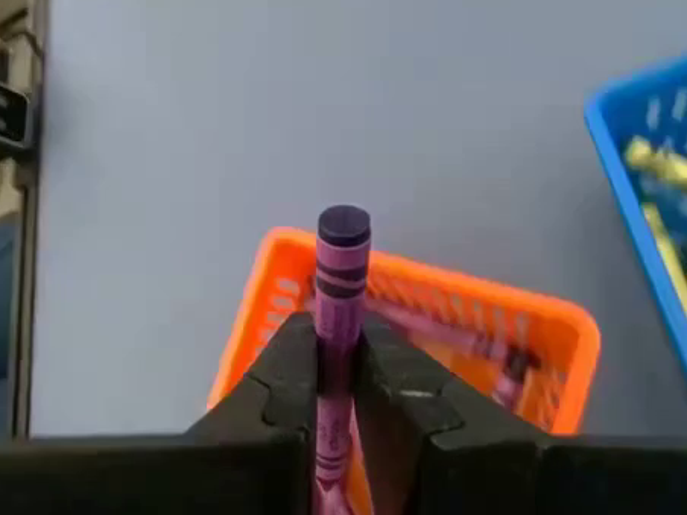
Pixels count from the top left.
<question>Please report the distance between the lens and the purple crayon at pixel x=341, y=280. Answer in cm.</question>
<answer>about 8.5 centimeters</answer>
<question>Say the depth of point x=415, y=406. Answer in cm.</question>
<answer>about 6.7 centimeters</answer>
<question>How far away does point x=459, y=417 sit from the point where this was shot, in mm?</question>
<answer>about 64 millimeters</answer>
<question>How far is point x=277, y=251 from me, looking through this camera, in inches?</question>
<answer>about 7.3 inches</answer>
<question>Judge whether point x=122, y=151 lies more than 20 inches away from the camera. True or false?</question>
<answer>false</answer>
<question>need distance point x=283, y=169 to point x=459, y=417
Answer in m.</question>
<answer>about 0.211 meters</answer>
